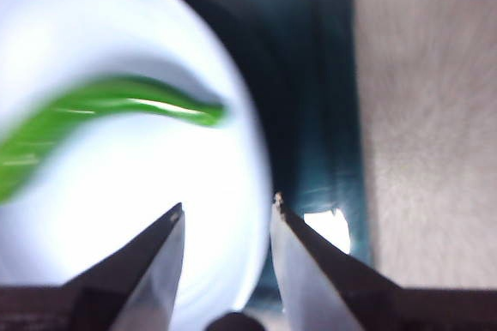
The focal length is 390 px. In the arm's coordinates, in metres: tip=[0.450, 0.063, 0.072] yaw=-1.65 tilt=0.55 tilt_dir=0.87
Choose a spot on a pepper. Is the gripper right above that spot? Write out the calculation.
Pepper: pixel (8, 162)
Where the gripper would land: (270, 207)
Error right in the picture ≈ -0.138 m
Error up in the picture ≈ 0.010 m
Picture right, in the arm's axes = (cos(yaw), sin(yaw)) = (cos(-1.65), sin(-1.65)) = (-0.079, -0.997)
Picture up, in the arm's axes = (-sin(yaw), cos(yaw)) = (0.997, -0.079)
Move = error right × picture right + error up × picture up = -0.138 × (-0.079, -0.997) + 0.010 × (0.997, -0.079) = (0.021, 0.137) m
New position = tip + move = (0.450, 0.063) + (0.021, 0.137) = (0.471, 0.200) m
Distance to move = √(0.021² + 0.137²) = 0.139 m
Lined up (within 0.02 m)? 0.139 ≥ 0.02, so no
